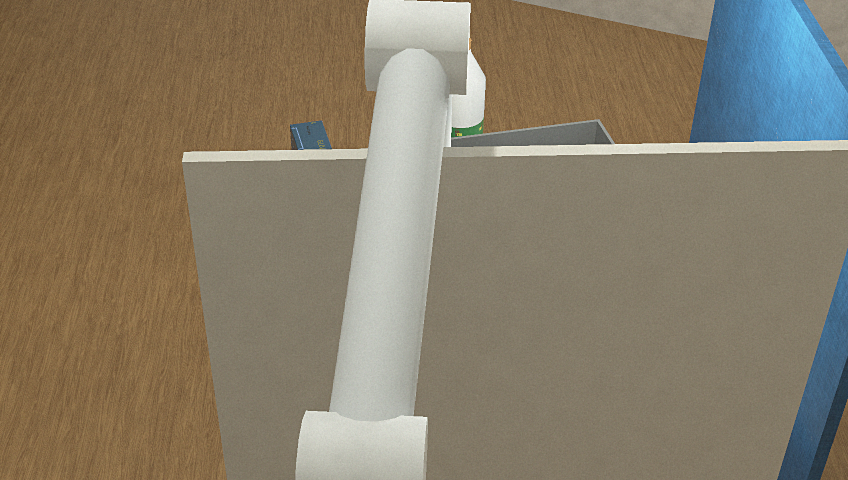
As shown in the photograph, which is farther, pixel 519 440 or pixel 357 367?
pixel 519 440

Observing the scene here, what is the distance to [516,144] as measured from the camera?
2.128m

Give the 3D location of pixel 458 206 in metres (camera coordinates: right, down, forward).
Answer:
(0.040, -0.039, 1.380)

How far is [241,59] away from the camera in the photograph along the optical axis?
174.98 inches

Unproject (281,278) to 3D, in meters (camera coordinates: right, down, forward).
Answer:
(-0.173, 0.047, 1.435)

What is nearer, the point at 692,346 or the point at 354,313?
the point at 354,313

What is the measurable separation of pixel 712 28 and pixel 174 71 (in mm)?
2663

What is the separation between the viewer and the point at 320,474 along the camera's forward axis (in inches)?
40.20

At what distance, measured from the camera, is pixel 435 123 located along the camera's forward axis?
4.031 feet

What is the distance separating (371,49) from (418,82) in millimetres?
68

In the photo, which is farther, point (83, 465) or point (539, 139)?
point (83, 465)

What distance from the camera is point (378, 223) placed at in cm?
115.6

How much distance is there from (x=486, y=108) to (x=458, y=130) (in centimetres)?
207.6

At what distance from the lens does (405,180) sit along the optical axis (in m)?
1.177

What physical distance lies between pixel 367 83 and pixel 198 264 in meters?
0.315

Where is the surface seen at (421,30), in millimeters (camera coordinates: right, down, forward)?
(-3, -223, 1259)

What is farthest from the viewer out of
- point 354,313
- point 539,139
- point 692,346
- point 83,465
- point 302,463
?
point 83,465

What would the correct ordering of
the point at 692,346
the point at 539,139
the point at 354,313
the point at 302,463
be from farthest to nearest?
the point at 539,139
the point at 692,346
the point at 354,313
the point at 302,463

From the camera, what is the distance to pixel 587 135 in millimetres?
2153

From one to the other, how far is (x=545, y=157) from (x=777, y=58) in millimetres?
645

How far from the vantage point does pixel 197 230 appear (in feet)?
4.538

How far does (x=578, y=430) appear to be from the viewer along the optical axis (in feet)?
5.360

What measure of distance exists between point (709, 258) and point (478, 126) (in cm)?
78.7
